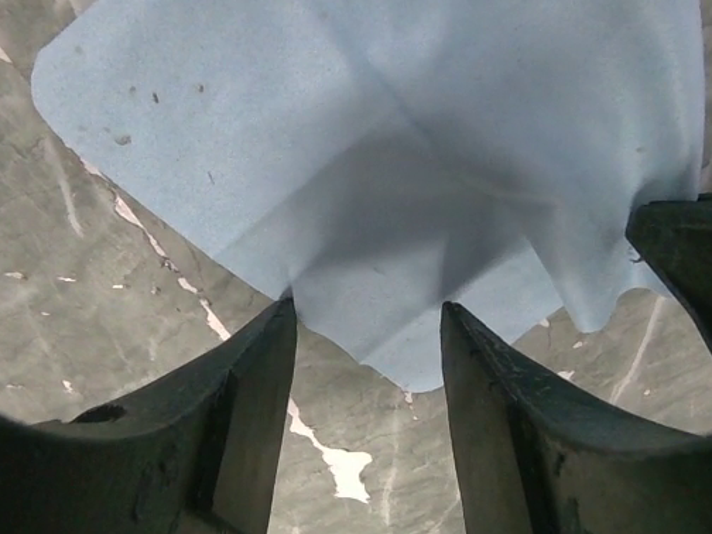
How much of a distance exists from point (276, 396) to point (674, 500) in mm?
95

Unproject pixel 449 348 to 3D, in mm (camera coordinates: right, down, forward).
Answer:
(23, 19, 134)

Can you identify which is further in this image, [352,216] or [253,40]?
[352,216]

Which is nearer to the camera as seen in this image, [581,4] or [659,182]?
[581,4]

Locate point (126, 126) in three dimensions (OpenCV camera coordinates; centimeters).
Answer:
(-5.0, -3.0, 11.9)

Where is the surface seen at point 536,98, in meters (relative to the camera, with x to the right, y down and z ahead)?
(0.042, -0.040, 0.127)

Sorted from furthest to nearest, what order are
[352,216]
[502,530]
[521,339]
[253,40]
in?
1. [521,339]
2. [352,216]
3. [253,40]
4. [502,530]

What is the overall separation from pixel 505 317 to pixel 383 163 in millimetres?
68

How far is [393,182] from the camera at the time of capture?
136mm

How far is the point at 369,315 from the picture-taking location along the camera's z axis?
0.161 m

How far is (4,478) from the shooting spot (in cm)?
4.0

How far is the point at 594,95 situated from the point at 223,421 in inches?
4.29

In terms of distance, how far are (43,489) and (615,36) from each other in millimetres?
132

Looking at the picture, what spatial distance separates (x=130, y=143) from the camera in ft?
0.399

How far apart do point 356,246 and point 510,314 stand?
0.056 meters

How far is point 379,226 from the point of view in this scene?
143 mm

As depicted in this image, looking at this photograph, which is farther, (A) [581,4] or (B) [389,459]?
(B) [389,459]

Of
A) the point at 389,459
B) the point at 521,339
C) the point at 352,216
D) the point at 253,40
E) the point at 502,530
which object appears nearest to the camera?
the point at 502,530

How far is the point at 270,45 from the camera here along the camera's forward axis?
11.3cm

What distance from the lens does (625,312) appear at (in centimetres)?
17.7

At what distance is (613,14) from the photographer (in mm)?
117

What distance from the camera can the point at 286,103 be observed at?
12.0 centimetres

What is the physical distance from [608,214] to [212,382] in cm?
11.5
